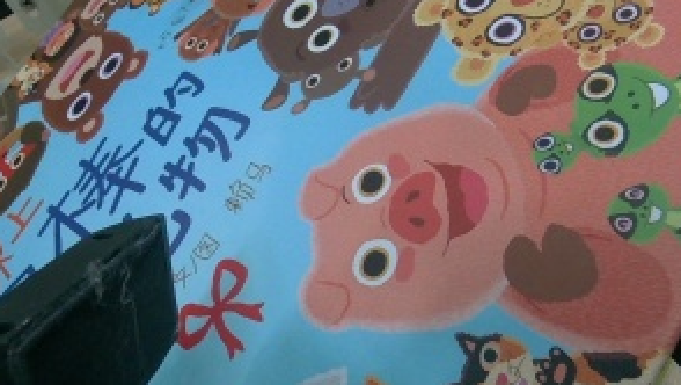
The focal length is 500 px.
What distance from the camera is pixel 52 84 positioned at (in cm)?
21.1

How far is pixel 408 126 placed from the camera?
0.328ft

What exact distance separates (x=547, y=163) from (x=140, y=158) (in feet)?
0.401

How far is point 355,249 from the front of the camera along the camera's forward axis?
9.4 cm

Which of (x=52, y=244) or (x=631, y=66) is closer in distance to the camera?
(x=631, y=66)

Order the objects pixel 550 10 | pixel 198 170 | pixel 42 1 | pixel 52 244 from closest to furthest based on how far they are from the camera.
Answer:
pixel 550 10 → pixel 198 170 → pixel 52 244 → pixel 42 1

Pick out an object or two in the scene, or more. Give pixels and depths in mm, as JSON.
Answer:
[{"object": "blue artwork", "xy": [260, 175], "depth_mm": 121}]

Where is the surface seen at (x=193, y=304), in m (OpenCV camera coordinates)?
(-0.031, 0.024, 0.109)

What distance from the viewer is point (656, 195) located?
0.071 m

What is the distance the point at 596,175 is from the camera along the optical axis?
0.077 m

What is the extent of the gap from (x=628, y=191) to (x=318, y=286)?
55 mm

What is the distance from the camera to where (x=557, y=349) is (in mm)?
68

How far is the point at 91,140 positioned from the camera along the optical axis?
0.179 m

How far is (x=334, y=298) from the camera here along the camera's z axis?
0.302 feet

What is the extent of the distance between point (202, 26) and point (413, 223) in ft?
0.399

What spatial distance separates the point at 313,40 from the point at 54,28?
15.6 centimetres

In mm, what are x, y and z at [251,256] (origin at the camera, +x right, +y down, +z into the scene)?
(-19, 14, 107)
